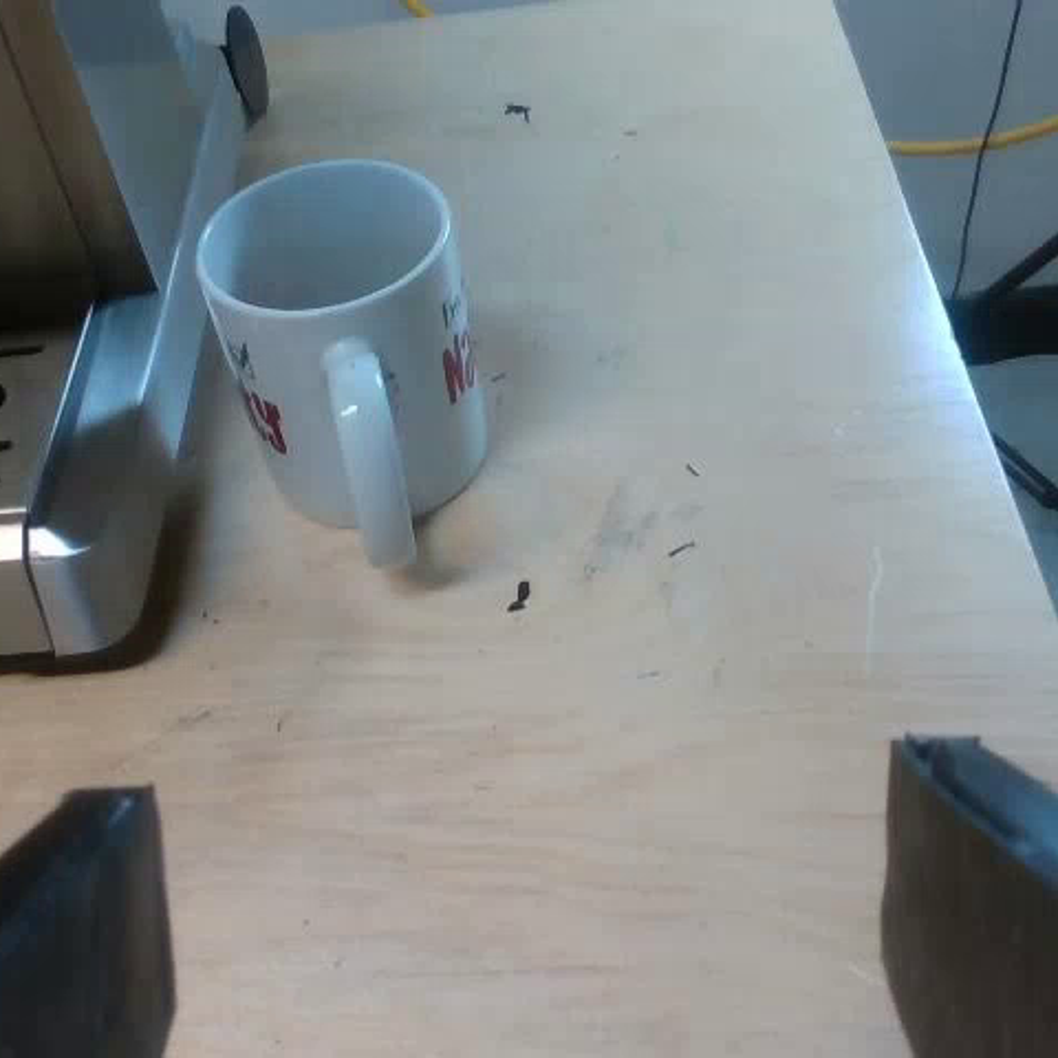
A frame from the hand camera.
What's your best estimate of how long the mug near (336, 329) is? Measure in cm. Around 13.8 centimeters.
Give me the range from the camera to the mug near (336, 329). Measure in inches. Around 15.7 inches.
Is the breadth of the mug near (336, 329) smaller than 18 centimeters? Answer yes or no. Yes.
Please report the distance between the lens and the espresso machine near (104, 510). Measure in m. Around 0.414 meters.
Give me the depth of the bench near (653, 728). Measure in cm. Around 39.9 centimeters.
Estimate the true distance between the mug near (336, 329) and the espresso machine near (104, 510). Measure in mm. Around 91 millimeters.
